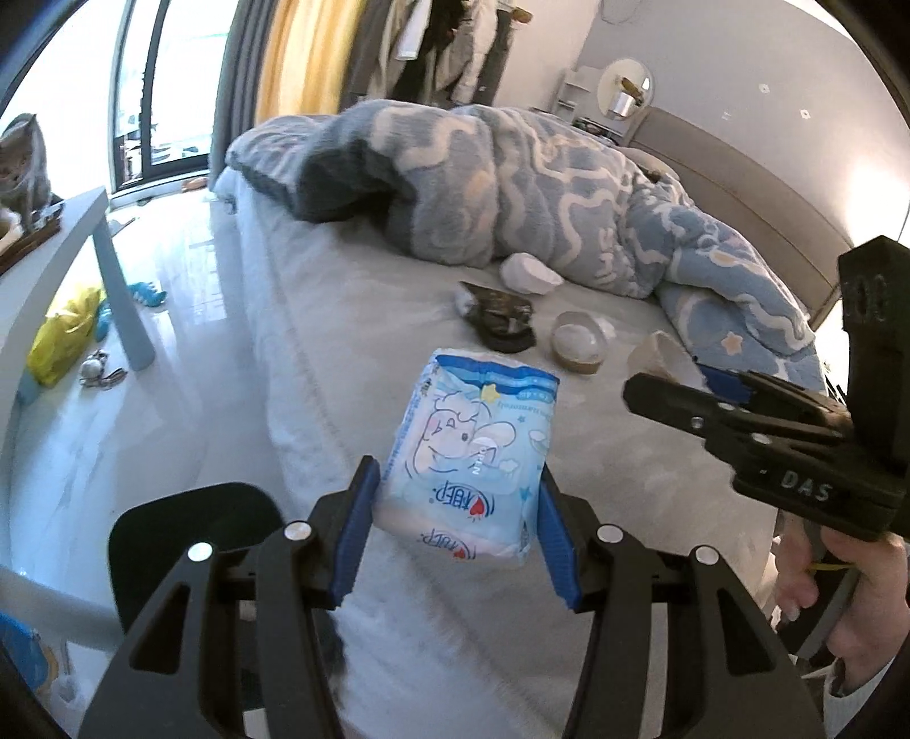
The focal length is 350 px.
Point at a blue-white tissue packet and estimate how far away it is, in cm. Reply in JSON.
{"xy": [459, 488], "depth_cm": 10.7}
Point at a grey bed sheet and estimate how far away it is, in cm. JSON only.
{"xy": [469, 650], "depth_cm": 13.3}
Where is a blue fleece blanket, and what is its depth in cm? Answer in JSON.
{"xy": [472, 186], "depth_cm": 28.2}
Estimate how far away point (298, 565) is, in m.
0.065
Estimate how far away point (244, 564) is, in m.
0.065
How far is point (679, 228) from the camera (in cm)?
38.7
